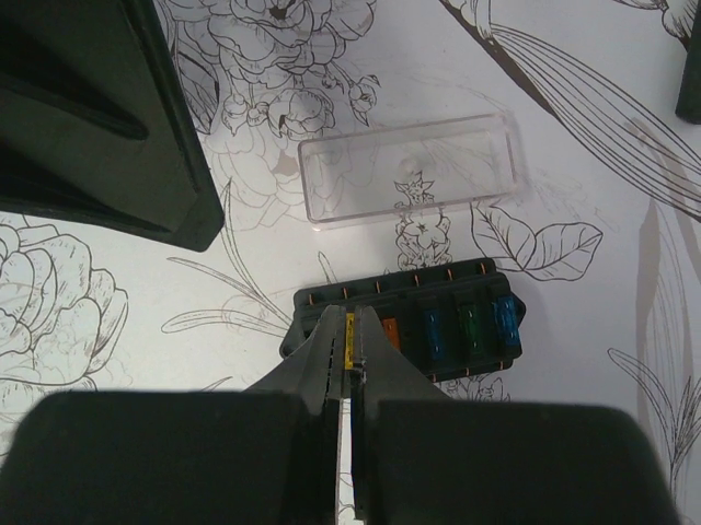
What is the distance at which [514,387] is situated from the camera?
0.668 feet

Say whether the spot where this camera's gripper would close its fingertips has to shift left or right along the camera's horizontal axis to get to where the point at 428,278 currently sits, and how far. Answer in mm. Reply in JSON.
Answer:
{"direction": "right", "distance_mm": 39}

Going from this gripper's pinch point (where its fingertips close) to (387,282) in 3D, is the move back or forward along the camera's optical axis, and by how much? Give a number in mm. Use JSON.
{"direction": "forward", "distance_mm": 43}

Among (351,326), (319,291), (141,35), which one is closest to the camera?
(141,35)

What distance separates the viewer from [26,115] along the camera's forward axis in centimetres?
7.9

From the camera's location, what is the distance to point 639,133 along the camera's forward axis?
8.25 inches

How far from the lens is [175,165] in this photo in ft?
0.327

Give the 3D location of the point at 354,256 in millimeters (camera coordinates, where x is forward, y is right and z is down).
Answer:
(206, 0, -4)

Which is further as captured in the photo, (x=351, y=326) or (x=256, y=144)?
(x=256, y=144)

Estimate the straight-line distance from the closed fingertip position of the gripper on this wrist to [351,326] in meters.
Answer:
0.029

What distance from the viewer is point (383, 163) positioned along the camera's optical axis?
8.19 inches

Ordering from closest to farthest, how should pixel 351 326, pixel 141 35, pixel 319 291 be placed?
pixel 141 35 < pixel 351 326 < pixel 319 291

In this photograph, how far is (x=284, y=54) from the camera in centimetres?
21.0

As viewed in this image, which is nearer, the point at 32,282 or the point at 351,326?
the point at 351,326

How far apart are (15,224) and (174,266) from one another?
0.080 meters

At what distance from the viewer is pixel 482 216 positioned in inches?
8.16

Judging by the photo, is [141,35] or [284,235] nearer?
[141,35]

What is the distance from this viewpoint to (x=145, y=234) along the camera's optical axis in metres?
0.106

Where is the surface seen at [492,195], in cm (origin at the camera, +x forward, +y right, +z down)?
(20.8, 6.7, -3.4)

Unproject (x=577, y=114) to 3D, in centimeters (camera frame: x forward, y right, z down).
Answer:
(21.0, 11.0, -7.4)

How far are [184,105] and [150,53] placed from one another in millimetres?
12

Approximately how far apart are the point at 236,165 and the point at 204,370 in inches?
3.89

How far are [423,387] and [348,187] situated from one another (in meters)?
0.142

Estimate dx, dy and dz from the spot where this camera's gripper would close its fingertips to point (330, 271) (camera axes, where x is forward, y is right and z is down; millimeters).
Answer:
(57, -6, -15)

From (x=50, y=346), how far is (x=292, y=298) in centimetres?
11.8

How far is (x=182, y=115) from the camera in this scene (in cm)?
9.3

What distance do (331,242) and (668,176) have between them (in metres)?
0.168
